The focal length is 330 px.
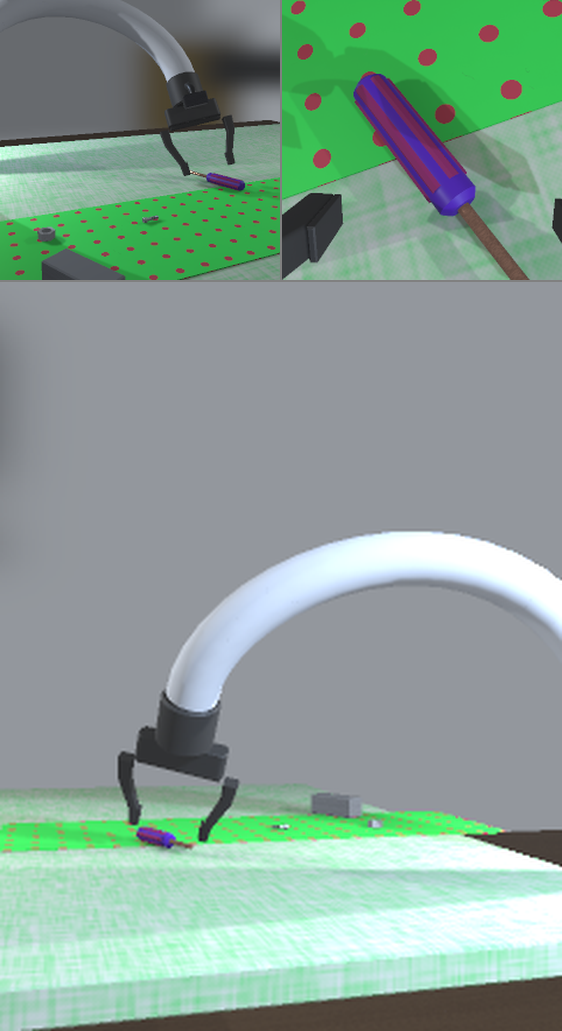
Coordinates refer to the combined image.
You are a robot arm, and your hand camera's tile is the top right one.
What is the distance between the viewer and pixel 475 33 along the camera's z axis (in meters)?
0.16

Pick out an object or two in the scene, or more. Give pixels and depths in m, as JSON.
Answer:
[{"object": "screwdriver", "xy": [435, 170], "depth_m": 0.128}]

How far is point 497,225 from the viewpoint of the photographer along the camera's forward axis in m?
0.13

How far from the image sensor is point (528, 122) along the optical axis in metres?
0.14

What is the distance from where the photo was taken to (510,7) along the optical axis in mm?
159

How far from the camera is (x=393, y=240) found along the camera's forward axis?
14.5 centimetres
